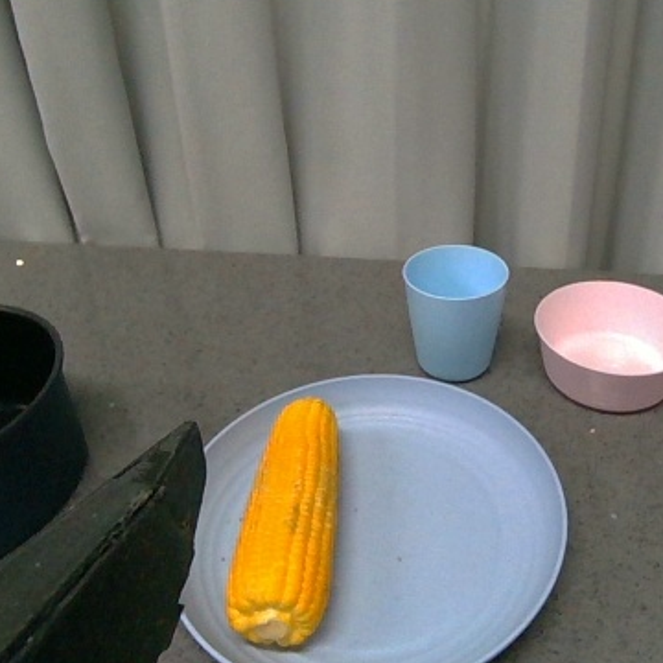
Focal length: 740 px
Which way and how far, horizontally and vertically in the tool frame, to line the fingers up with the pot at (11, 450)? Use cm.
24 to the left, then 21 down

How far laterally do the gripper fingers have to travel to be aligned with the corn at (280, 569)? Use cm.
8 to the left

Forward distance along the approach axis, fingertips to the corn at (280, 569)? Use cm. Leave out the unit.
16

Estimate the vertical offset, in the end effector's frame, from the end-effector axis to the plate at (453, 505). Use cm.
28 down

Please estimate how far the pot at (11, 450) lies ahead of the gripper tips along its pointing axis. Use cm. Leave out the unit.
22

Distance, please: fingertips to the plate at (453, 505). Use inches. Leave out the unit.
14

